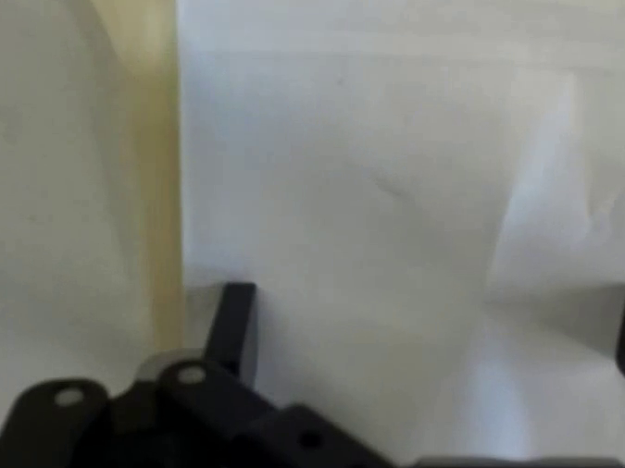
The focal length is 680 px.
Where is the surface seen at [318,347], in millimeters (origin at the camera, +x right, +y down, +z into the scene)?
(1, 27, 161)

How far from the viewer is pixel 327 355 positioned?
0.531 feet

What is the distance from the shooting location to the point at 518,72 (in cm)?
13.8

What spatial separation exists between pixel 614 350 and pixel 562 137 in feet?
0.18

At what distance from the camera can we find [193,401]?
0.351 feet

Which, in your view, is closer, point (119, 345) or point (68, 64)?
point (68, 64)

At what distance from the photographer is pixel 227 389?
0.362 ft

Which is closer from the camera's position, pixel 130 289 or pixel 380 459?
pixel 380 459

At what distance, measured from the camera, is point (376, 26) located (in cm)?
13.5

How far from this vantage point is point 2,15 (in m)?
0.14

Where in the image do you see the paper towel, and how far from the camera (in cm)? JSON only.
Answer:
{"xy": [349, 162], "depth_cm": 14.4}

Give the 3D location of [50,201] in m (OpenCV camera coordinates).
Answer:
(-0.059, -0.007, 0.152)

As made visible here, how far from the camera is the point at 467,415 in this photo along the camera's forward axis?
16.8 centimetres

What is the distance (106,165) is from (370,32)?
6.4 centimetres

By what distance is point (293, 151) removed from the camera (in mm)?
144

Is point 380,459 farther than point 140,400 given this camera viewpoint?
No

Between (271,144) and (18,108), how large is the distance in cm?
5.5

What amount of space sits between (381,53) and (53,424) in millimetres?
91
